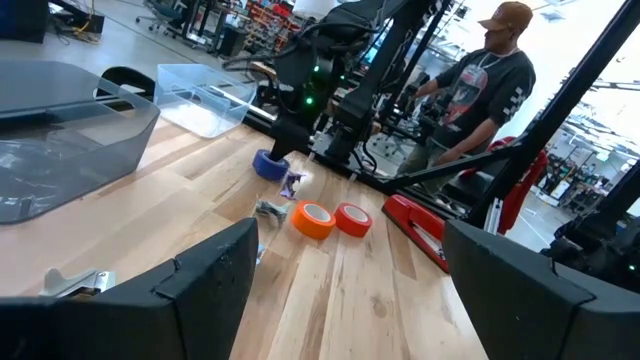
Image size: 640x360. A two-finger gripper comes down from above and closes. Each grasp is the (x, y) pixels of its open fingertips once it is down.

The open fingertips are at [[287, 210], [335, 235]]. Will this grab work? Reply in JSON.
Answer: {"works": true}

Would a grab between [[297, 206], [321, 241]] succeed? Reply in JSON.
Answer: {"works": true}

